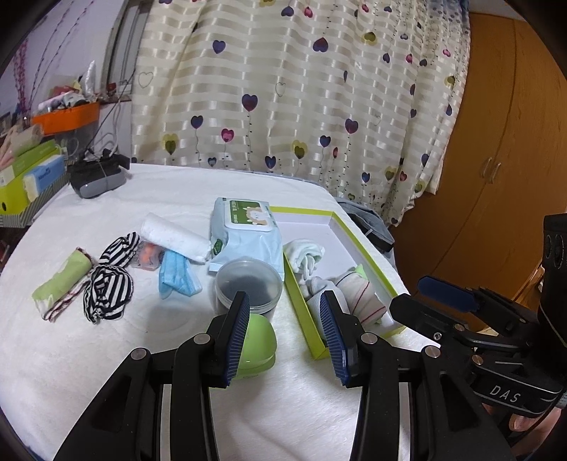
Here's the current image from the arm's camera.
<question>Estimate the distance that separates the striped cloth at (108, 287) and pixel (151, 120). Report lengths in cm. No need to be exact. Just the number.</question>
<answer>56</answer>
<question>What depth would a depth sensor at the camera report for the blue mask at (177, 275) (cm)? No need to be exact. Just the number.</question>
<answer>23</answer>
<question>Of the wipes pack at (244, 232) and pixel (368, 154), which is a longer way from the camera?</question>
<answer>pixel (368, 154)</answer>
<question>How much distance separates the camera from pixel (171, 258) (cm)? No need to be exact. Just the number.</question>
<answer>24</answer>
<question>What is the depth value of the striped cloth at (108, 287) (cm)? No need to be exact. Just the number.</question>
<answer>19</answer>
<question>At what distance from the camera does pixel (151, 120) appear (cm)? No need to be exact. Just the number.</question>
<answer>51</answer>
<question>what is distance of pixel (400, 244) to the camera
Report lengths in cm. No need to be exact. Just the number.</question>
<answer>108</answer>
<question>Work out which of pixel (299, 407) and pixel (351, 383) is closer to the camera.</question>
<answer>pixel (351, 383)</answer>
